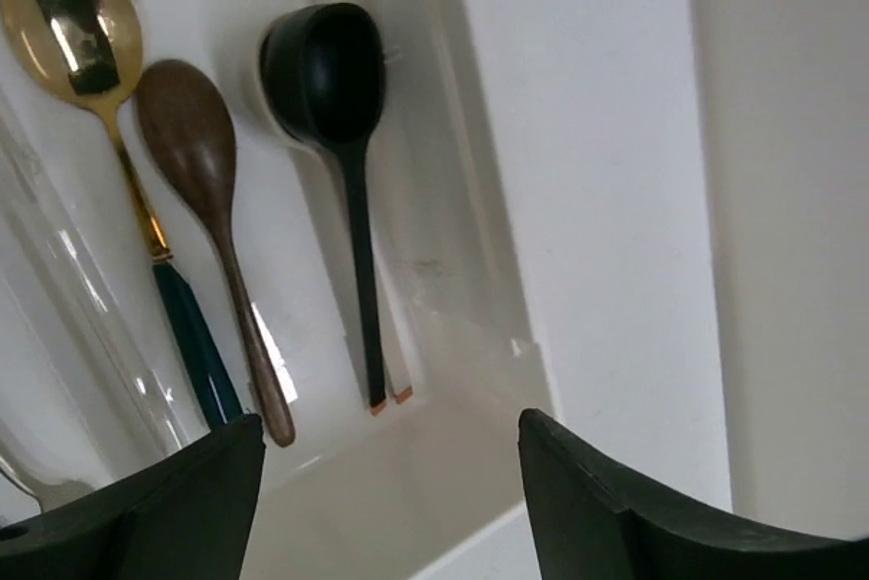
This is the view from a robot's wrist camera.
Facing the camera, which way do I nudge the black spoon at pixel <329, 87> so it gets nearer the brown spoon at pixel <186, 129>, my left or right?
right
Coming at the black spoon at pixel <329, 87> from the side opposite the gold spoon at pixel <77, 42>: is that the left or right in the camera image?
right
